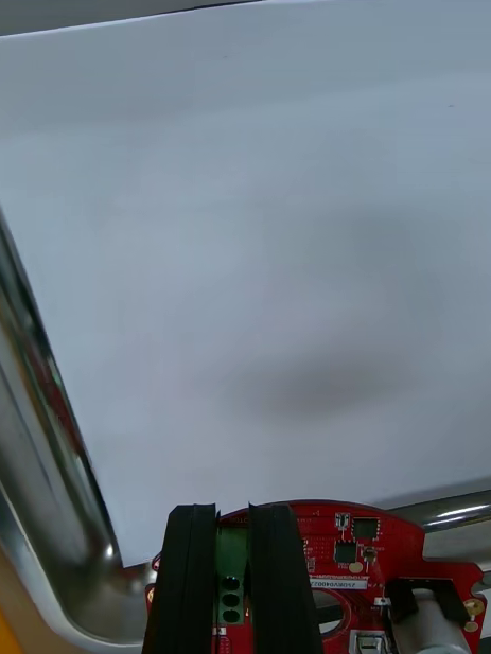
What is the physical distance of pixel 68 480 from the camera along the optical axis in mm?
172

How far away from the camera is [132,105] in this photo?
12.6 cm

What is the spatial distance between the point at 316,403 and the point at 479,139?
114 mm

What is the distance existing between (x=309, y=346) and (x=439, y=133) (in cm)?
8.8

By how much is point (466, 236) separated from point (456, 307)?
1.11 inches

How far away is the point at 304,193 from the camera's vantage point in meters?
0.14

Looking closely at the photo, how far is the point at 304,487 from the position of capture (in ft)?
0.63

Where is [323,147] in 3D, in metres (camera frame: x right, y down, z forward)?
(0.026, -0.060, 0.138)

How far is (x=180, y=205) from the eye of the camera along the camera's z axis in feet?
0.46

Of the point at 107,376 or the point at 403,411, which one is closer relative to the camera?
the point at 107,376

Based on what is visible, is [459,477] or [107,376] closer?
[107,376]

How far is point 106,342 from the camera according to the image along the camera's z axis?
15.4 centimetres

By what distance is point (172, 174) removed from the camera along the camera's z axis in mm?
135

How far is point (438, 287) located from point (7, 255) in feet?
0.52

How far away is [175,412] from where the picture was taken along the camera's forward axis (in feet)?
0.55

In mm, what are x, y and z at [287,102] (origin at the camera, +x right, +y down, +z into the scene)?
(14, -72, 132)

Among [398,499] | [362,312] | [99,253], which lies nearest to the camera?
[99,253]

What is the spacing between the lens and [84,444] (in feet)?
0.56

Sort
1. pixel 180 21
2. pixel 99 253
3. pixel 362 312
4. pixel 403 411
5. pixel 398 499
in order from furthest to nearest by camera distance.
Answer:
pixel 398 499 → pixel 403 411 → pixel 362 312 → pixel 99 253 → pixel 180 21

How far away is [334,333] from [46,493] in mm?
132

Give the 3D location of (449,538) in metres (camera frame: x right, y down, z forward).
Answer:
(0.096, 0.100, 0.198)

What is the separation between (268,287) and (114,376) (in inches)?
2.69
